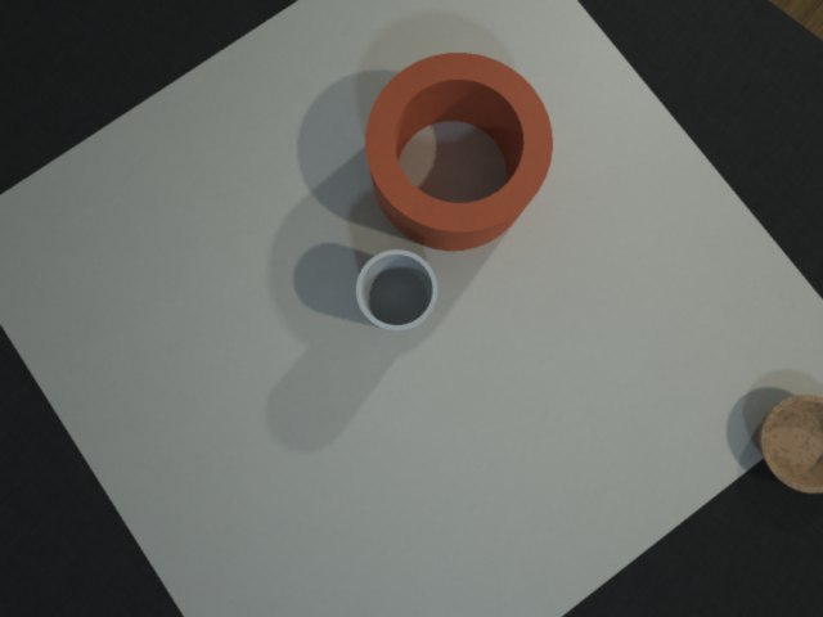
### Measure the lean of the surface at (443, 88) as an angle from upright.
Approx. 1°.

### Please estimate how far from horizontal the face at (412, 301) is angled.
Approx. 0°.

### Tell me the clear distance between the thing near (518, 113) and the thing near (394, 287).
Approx. 0.6 in.

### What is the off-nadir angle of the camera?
Approx. 6°.

